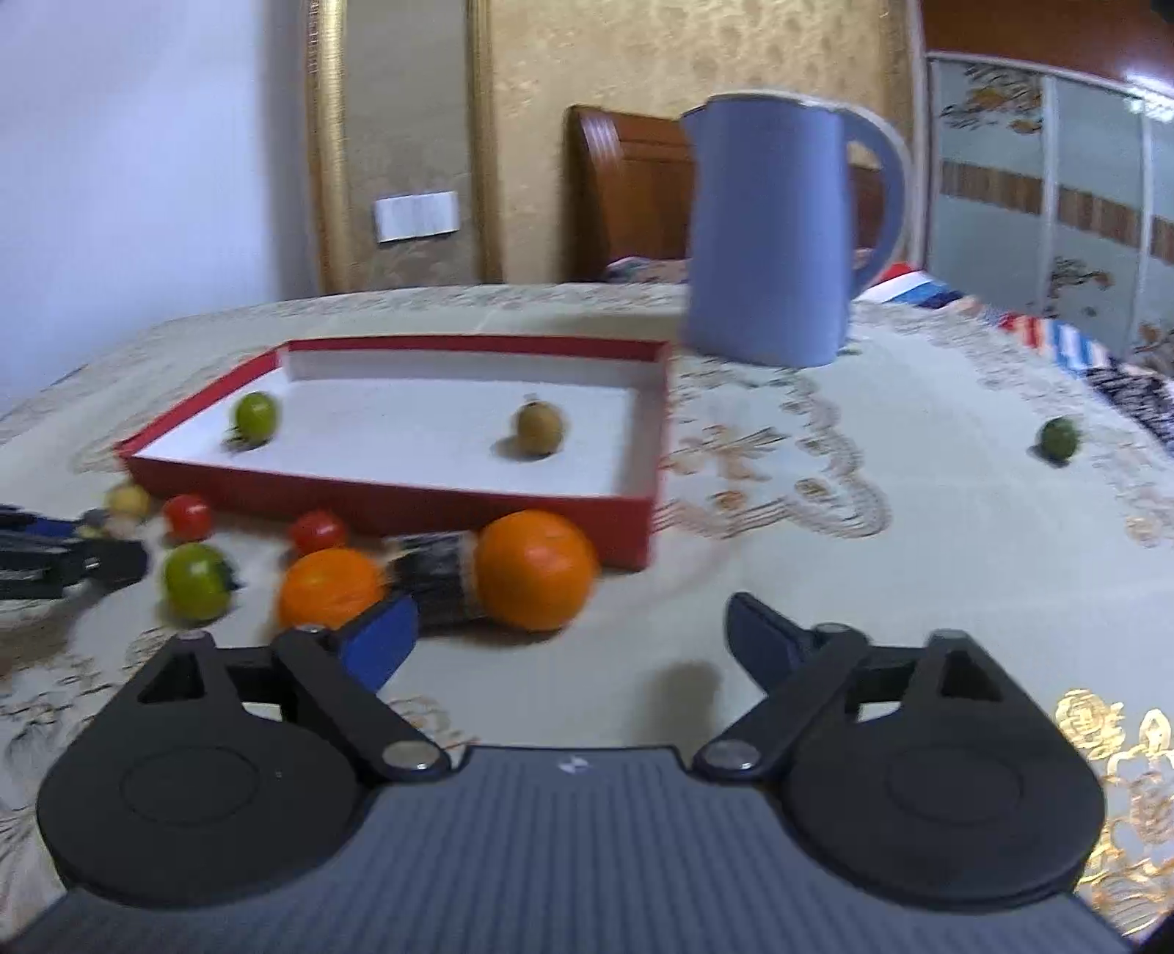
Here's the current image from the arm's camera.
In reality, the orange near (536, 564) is 1.6 inches wide.
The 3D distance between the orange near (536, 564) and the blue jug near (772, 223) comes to 14.0 inches.
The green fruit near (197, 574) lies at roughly 7.0 inches from the camera.
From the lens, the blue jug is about 15.3 inches away.
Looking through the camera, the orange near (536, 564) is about 7.0 inches away.
